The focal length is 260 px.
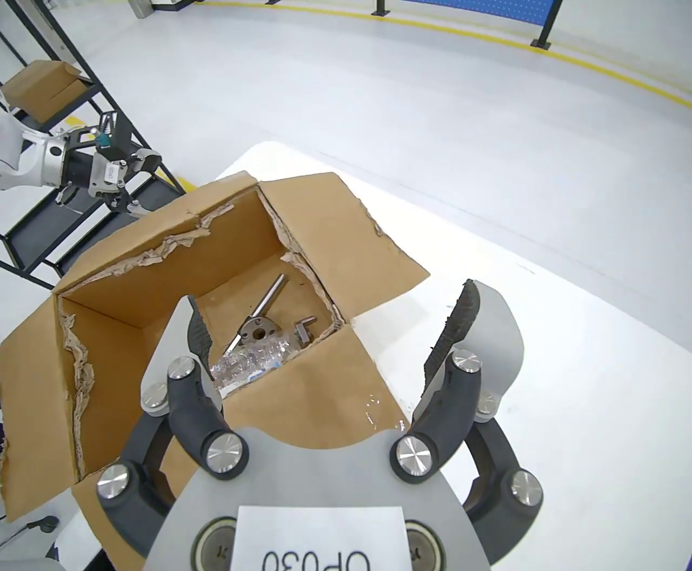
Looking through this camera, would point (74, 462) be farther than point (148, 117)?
No

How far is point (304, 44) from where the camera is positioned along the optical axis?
7.010ft

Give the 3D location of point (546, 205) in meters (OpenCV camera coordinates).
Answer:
(1.061, -0.369, 1.176)

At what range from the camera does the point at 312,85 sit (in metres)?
1.823

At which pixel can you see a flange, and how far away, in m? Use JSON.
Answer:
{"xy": [248, 332], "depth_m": 0.411}

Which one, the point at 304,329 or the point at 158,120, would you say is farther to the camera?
the point at 158,120

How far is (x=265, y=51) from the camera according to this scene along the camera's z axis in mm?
2151

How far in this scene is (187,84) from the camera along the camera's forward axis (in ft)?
6.717

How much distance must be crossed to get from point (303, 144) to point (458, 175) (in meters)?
0.905

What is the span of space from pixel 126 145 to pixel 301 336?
385 millimetres

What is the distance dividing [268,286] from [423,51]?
2.476 metres

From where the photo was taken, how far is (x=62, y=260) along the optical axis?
1.334 meters

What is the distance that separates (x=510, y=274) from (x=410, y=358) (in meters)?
0.225

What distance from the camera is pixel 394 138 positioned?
1.480 metres

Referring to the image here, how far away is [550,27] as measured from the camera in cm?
162.1

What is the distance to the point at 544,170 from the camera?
126.7 centimetres

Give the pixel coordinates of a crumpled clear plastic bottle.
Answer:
(248, 363)

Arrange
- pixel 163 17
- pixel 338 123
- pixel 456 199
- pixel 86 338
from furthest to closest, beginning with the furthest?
pixel 163 17 → pixel 338 123 → pixel 456 199 → pixel 86 338

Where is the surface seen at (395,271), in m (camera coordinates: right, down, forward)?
(0.078, -0.011, 0.304)
